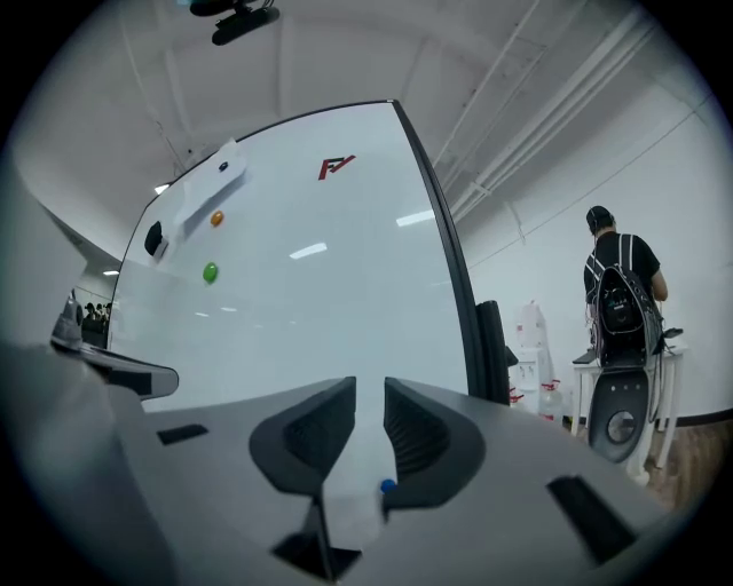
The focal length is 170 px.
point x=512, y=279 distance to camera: 1.9 m
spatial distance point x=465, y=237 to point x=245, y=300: 3.4 m
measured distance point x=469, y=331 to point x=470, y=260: 3.1 m
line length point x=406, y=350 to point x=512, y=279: 2.5 m
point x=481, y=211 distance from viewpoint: 2.4 m
